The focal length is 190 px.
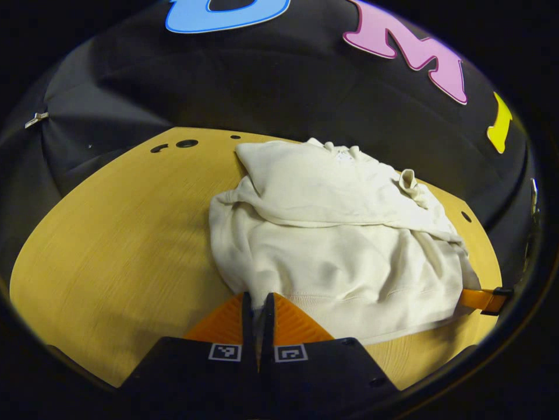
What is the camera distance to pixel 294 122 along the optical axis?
42.2cm

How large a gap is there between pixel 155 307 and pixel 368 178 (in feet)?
1.315

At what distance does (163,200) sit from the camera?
22.6 cm

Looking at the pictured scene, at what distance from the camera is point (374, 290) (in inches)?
6.26

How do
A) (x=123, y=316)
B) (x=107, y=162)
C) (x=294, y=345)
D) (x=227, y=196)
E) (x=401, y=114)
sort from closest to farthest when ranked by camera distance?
(x=294, y=345)
(x=123, y=316)
(x=227, y=196)
(x=401, y=114)
(x=107, y=162)

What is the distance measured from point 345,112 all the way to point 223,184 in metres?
0.339

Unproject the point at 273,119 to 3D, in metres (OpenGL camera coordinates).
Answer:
(-0.010, 0.262, -0.424)

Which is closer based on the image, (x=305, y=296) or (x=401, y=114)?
(x=305, y=296)

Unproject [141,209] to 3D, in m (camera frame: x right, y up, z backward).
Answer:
(-0.188, 0.001, -0.205)

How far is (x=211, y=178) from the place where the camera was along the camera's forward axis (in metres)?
0.284

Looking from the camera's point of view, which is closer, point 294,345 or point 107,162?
point 294,345

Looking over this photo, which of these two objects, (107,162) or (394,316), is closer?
(394,316)

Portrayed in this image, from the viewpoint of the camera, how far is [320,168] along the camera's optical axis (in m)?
0.299

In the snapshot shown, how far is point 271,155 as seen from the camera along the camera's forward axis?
30.1 cm

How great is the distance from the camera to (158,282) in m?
0.138

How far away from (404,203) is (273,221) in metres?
0.247

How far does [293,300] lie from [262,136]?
0.459 m

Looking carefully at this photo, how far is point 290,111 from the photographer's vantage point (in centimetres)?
39.4

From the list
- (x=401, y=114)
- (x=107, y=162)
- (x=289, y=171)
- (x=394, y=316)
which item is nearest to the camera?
(x=394, y=316)

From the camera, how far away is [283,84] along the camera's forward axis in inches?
12.90

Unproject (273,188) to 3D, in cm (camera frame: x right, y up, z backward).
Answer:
(-0.7, 3.1, -23.8)

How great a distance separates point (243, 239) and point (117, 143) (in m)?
0.607

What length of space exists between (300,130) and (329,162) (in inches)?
7.15
